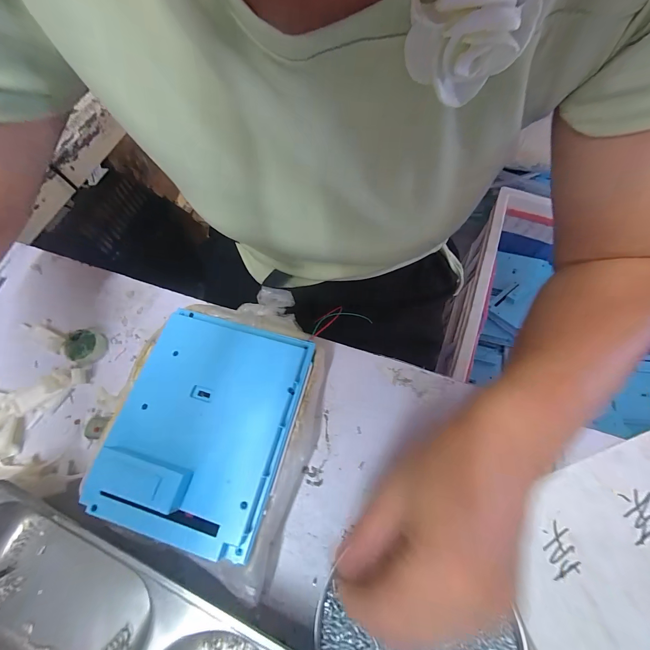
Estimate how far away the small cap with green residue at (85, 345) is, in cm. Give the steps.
Edges: (62, 347), (108, 347)
Real size ~ 4.6 cm
Apparent size = 108 - 62 = 46 px
Focal length ~ 300 px
Distance = focal length * real size / apparent size = 300 * 4.6 / 46 = 30.0 cm
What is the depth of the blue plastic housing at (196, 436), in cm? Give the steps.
Edges: (232, 321), (158, 541)
Real size ~ 17.3 cm
Apparent size = sqrt((232 - 158)**2 + (541 - 321)**2) = 232 px
Distance = focal length * real size / apparent size = 300 * 17.3 / 232 = 22.4 cm
